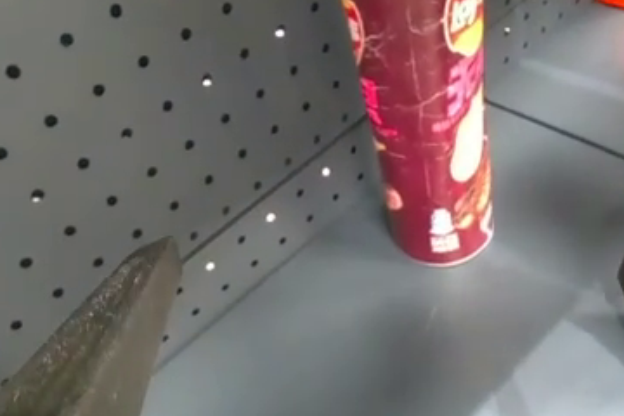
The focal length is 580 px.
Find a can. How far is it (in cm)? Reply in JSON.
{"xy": [411, 9], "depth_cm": 24.2}
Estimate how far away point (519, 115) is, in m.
0.432
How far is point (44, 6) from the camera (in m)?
0.233
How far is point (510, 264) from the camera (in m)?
0.349
